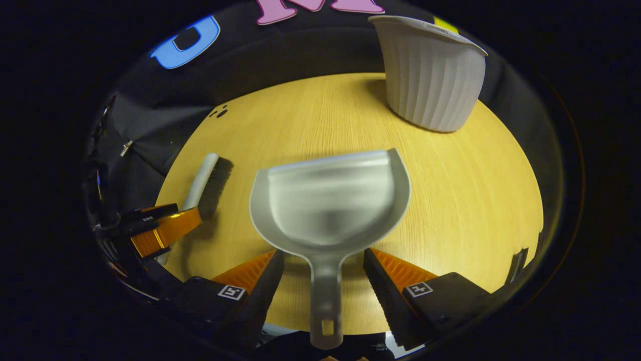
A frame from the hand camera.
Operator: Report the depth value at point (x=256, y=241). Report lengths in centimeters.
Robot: Point (x=256, y=241) sits about 19.7 cm away.
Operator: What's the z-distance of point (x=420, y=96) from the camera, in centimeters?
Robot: The depth is 18.1 cm.
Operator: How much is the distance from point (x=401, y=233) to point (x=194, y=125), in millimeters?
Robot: That's roughly 888 mm.
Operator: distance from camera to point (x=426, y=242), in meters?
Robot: Approximately 0.150 m.
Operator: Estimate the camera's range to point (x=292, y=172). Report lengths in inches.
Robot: Around 8.3 in.
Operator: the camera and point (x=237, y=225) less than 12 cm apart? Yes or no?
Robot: no
